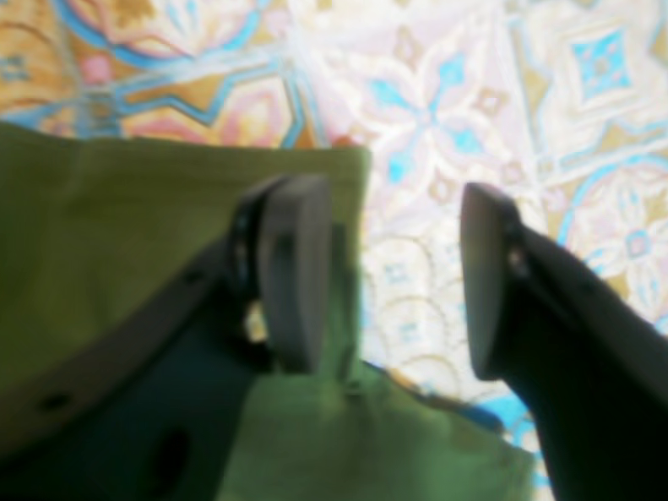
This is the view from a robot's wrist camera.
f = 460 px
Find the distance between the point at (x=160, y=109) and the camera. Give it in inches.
7.5 inches

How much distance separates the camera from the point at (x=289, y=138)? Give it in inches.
7.7 inches

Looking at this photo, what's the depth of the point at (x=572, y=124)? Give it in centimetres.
20.4 centimetres

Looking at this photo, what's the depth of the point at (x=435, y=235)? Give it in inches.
8.0 inches

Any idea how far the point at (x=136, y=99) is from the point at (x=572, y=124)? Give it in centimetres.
18.9 centimetres

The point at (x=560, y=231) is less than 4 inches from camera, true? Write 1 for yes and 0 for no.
0

